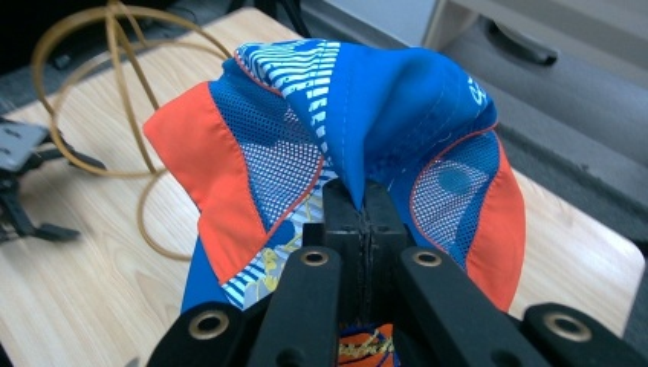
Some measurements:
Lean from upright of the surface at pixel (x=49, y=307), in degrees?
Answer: 90
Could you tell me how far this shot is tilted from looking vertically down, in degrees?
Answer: 35
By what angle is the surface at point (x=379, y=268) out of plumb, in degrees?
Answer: 45
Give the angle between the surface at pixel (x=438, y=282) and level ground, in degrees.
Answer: 40
